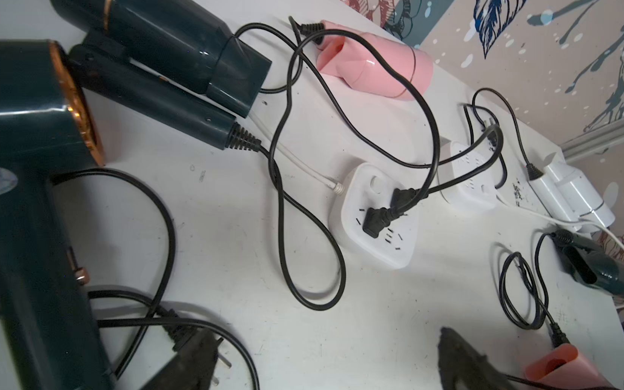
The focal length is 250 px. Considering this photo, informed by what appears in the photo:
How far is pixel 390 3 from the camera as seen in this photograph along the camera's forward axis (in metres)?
0.455

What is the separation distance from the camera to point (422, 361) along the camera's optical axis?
0.879 feet

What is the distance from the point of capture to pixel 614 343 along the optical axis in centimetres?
45.0

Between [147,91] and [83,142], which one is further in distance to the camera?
[147,91]

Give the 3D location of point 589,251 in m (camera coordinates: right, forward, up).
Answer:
(0.531, 0.455, -0.101)

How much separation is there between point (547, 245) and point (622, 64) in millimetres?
395

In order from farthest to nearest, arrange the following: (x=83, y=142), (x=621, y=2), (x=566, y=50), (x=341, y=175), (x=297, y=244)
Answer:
(x=566, y=50), (x=621, y=2), (x=341, y=175), (x=297, y=244), (x=83, y=142)

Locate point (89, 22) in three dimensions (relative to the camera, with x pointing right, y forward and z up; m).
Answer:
(-0.169, 0.203, 0.123)

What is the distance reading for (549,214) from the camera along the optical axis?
504mm

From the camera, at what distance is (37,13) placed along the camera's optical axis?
0.733ft

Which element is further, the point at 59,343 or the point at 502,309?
the point at 502,309

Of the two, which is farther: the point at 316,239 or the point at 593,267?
the point at 593,267

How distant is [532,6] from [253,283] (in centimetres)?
62.6

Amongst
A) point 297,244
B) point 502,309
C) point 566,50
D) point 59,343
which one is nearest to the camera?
point 59,343

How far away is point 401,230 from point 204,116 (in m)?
0.222

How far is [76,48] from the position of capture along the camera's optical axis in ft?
0.645

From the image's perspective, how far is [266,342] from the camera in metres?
0.213

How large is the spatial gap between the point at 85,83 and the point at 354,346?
0.310 metres

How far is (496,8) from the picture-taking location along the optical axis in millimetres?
444

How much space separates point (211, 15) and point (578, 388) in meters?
0.554

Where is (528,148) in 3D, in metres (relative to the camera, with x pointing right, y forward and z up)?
(0.507, 0.568, 0.102)

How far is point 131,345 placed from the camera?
0.174m

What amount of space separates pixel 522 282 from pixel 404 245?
277mm
